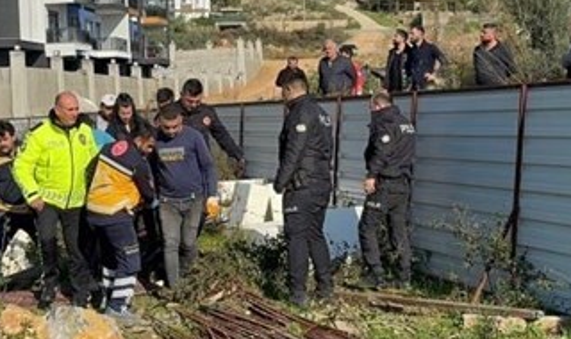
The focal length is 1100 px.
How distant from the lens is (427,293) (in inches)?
427

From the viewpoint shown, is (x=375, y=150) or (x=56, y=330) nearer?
(x=56, y=330)

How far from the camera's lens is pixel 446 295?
34.9 feet

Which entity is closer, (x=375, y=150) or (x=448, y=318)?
(x=448, y=318)

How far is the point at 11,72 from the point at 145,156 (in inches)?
1188

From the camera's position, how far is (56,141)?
32.0ft

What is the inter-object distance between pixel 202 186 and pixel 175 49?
211 feet

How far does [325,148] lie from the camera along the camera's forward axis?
10.1m

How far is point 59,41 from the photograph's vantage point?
5133cm

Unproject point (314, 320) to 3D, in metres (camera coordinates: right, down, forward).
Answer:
(0.25, 1.29, 9.47)

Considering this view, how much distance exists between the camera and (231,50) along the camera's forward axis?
206ft

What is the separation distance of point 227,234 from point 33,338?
538 centimetres

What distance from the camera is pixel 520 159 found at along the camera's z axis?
33.3 feet

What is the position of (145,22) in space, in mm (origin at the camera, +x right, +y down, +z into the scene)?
(-8596, -9029, 66710)

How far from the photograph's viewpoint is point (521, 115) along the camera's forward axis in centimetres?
1015

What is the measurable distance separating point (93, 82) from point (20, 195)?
3548cm

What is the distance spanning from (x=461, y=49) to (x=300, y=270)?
32.1m

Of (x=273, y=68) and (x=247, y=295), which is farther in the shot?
(x=273, y=68)

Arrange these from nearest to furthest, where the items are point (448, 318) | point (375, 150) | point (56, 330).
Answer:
point (56, 330), point (448, 318), point (375, 150)

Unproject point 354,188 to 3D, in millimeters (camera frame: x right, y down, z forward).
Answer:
(921, 250, 14914)

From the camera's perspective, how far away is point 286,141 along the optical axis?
10.1 meters

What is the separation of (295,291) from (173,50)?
200 feet

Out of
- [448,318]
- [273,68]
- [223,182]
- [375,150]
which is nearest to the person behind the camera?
[448,318]
